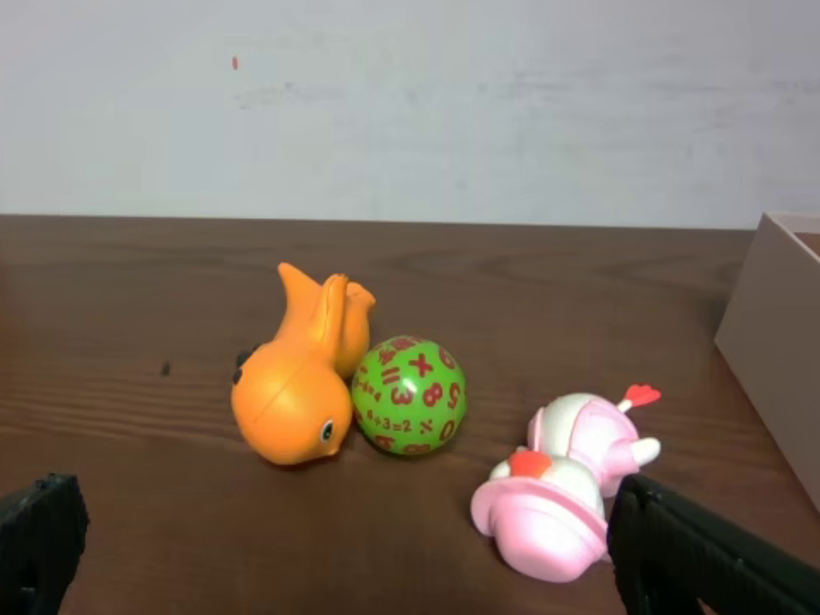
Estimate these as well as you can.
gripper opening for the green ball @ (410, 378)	6 cm
